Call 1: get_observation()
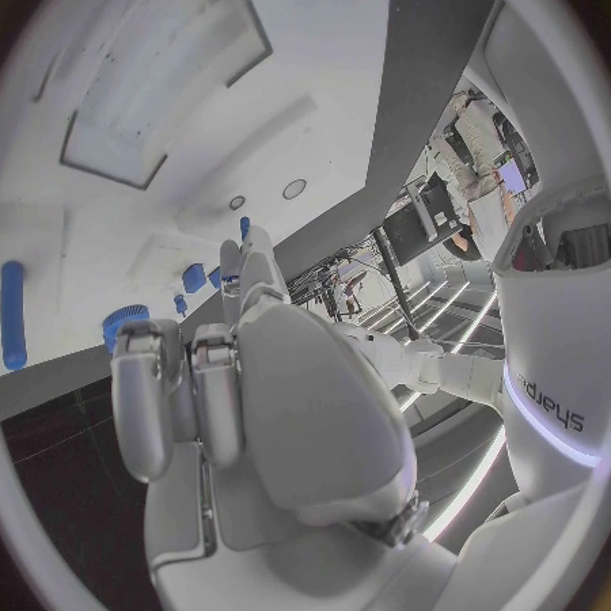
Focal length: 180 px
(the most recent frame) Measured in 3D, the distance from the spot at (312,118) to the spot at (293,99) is 21 millimeters.
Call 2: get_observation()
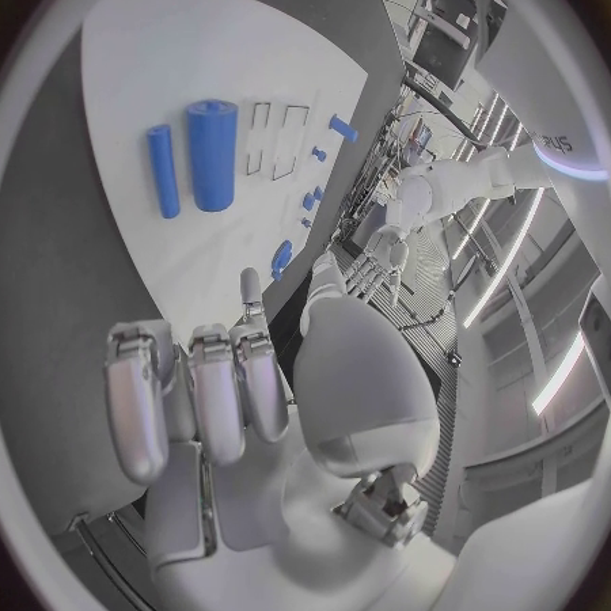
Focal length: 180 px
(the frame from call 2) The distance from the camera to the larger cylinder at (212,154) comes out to 87 millimeters.
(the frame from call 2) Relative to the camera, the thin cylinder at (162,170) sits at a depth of 77 millimeters.
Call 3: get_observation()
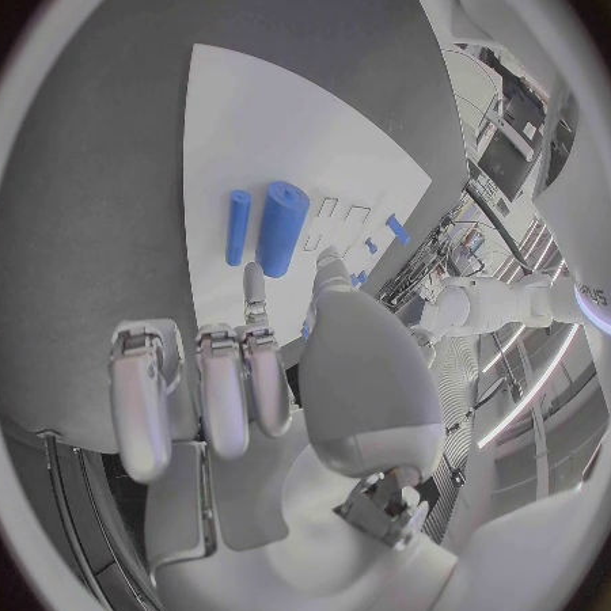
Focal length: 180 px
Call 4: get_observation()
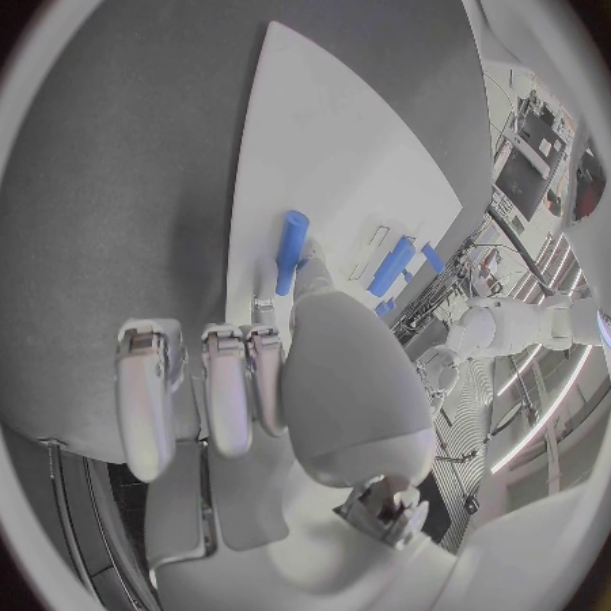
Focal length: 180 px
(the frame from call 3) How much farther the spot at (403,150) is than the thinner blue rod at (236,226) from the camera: 56 millimeters.
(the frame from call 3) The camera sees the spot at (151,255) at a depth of 110 millimeters.
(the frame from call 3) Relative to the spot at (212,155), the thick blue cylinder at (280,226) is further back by 34 millimeters.
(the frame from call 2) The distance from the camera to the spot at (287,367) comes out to 1101 millimeters.
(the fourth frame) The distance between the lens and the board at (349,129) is 83 millimeters.
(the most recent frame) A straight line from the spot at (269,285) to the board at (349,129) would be 103 millimeters long.
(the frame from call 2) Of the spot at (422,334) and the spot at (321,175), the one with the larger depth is the spot at (422,334).
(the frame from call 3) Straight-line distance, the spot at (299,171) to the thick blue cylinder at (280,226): 44 millimeters.
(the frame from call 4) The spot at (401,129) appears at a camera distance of 95 millimeters.
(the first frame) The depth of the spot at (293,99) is 72 millimeters.
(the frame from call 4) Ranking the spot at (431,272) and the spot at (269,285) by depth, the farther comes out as the spot at (431,272).
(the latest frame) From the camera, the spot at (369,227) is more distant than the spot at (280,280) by 29 millimeters.
